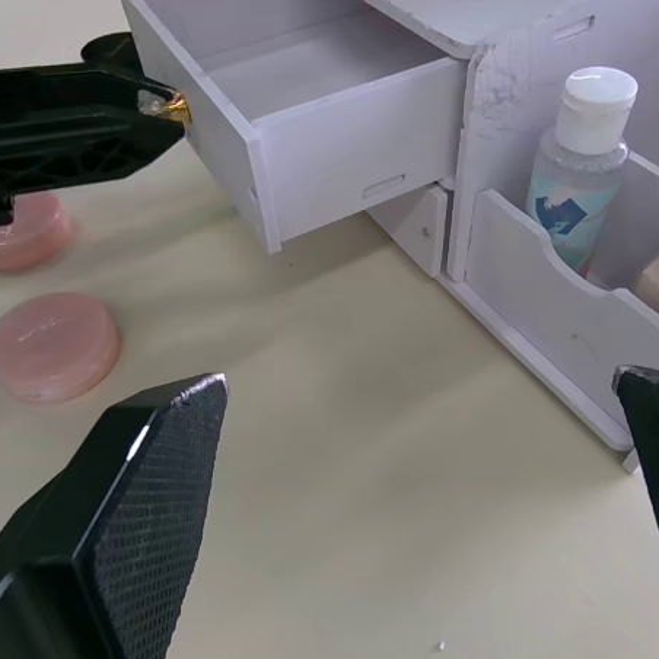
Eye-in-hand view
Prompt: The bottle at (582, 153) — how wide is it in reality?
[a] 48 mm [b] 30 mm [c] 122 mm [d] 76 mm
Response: b

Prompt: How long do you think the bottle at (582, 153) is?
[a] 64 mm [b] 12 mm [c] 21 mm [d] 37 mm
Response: a

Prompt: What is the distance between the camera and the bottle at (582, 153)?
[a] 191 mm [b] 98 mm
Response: a

